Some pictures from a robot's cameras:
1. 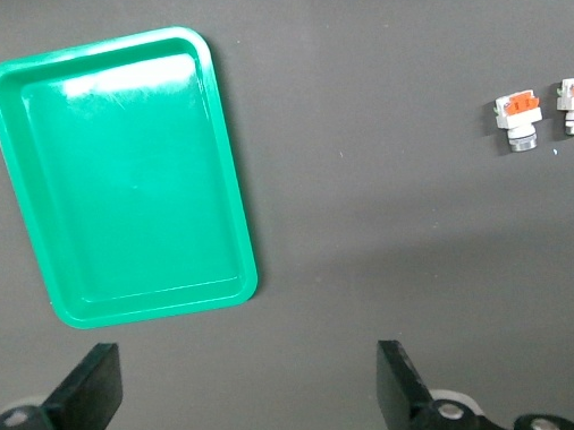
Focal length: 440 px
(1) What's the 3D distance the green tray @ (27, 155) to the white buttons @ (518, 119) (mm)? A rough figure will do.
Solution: 569 millimeters.
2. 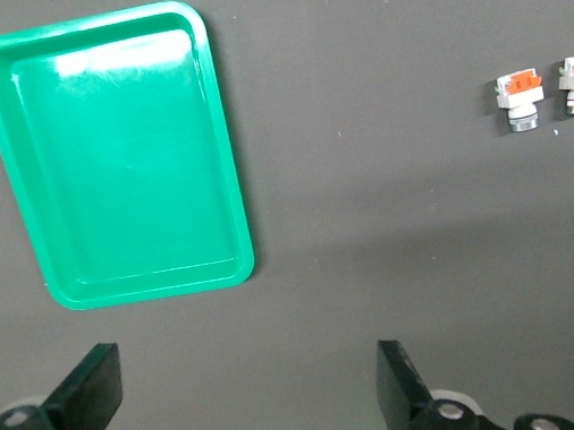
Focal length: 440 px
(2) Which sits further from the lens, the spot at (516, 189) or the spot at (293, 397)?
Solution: The spot at (293, 397).
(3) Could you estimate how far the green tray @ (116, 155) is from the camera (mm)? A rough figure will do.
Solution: 523 millimeters.
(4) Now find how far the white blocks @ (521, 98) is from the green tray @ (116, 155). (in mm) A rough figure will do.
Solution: 465 millimeters.
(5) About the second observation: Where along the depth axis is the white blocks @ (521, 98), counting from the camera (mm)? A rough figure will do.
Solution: 475 millimeters.
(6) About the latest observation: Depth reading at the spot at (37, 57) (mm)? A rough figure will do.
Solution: 491 millimeters.
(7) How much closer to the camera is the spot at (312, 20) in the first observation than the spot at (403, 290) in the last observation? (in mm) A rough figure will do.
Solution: 81 millimeters.
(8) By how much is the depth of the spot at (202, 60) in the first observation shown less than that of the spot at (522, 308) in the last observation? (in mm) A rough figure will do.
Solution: 105 millimeters.
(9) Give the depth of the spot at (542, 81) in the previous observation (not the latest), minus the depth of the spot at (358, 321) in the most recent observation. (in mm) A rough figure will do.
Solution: -82 millimeters.
